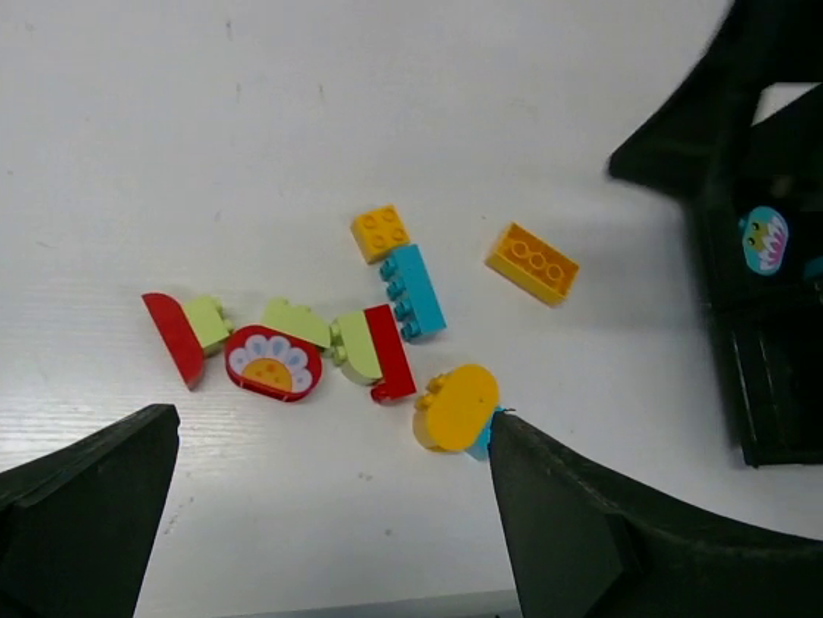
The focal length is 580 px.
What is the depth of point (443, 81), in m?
0.472
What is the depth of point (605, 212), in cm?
48.0
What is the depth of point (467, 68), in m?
0.479
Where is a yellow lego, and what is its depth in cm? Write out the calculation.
Pixel: (531, 263)
Opposite edges: (496, 241), (570, 289)
Size in the image = sqrt((570 - 496)**2 + (289 - 241)**2) = 88 px
Actual size ~ 6.7 cm
Distance from the camera = focal length * actual size / size in the image = 580 * 6.7 / 88 = 44.2 cm
